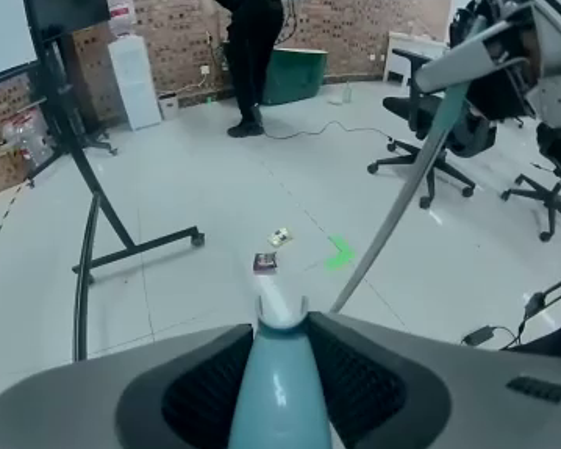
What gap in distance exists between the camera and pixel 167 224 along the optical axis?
1074 mm

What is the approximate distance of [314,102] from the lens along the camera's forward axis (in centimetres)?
232.7

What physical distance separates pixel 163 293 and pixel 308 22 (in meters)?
3.138

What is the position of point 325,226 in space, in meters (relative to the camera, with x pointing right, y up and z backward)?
(0.209, -0.008, -1.072)

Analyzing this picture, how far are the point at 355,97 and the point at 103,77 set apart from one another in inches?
108.57

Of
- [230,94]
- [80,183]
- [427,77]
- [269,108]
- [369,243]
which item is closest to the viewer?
[427,77]

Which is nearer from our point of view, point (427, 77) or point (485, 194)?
point (427, 77)

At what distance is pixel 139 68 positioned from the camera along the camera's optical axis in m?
1.568

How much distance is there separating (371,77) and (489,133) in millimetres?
3058

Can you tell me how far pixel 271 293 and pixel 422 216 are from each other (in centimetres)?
85.7

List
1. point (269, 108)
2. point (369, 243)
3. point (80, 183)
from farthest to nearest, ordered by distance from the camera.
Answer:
point (269, 108) → point (80, 183) → point (369, 243)

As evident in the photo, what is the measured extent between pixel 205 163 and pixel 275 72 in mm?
1271

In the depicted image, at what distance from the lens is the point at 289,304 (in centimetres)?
81.0

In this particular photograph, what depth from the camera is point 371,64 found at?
304.0 centimetres

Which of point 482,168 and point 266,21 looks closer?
point 266,21

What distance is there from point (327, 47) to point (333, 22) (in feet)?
1.121

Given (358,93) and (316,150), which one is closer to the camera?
(316,150)

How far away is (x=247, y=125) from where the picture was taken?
171.4 centimetres

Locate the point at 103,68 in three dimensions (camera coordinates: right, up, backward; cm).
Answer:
(-170.5, 147.5, -163.0)

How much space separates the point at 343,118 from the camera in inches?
79.59

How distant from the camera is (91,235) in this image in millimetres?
528

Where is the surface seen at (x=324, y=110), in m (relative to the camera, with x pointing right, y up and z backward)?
(0.445, 1.140, -2.165)

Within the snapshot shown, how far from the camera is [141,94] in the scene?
172.2 centimetres
